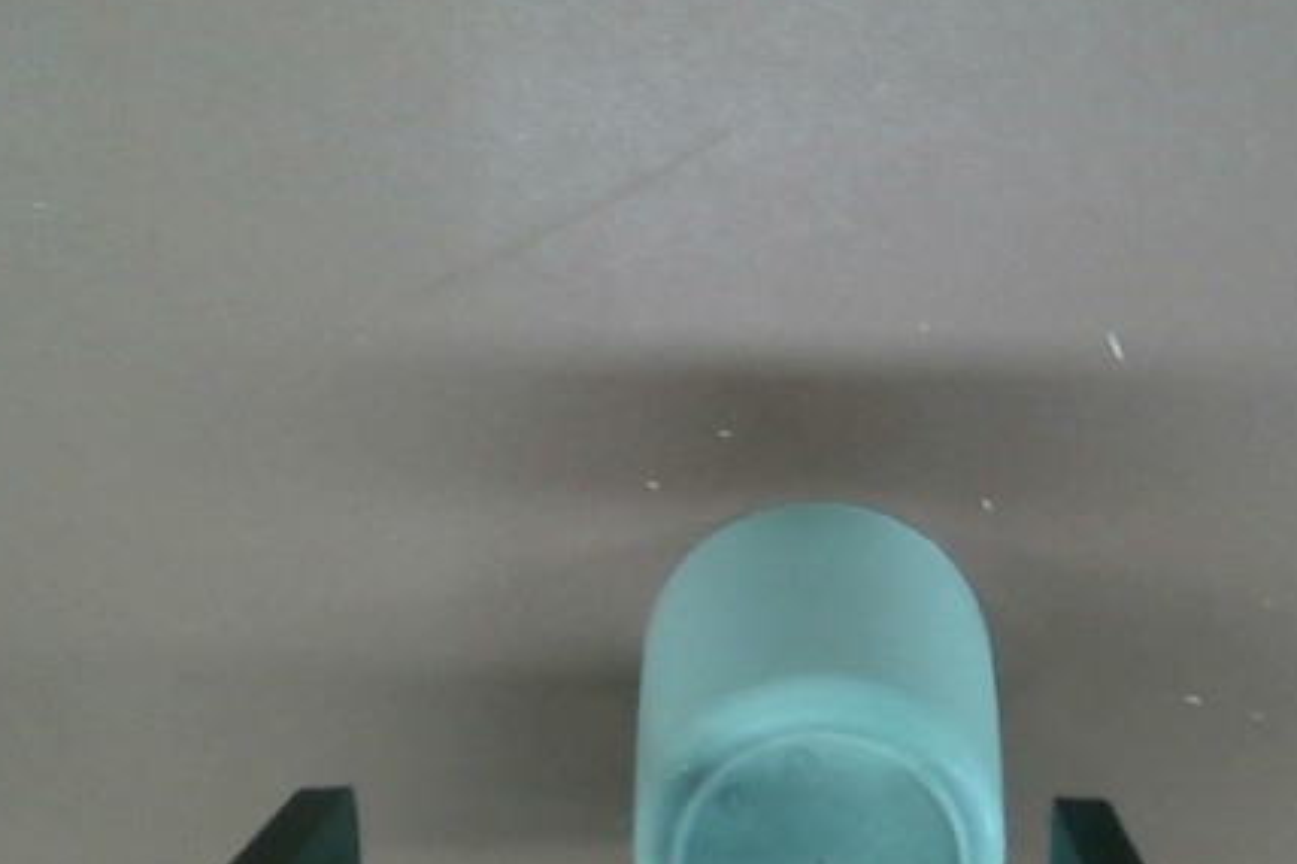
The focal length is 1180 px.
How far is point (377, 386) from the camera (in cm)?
25.0
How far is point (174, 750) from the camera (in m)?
0.261
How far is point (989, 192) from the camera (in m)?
0.244
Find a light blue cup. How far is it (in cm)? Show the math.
Pixel: (822, 841)
Opposite edges: (637, 762), (998, 762)
Span in pixels = 998 - 637 = 361 px
True span ≈ 5.5 cm
Distance from the camera = focal length × true span / span in pixels = 1180 × 5.5 / 361 = 18.0 cm
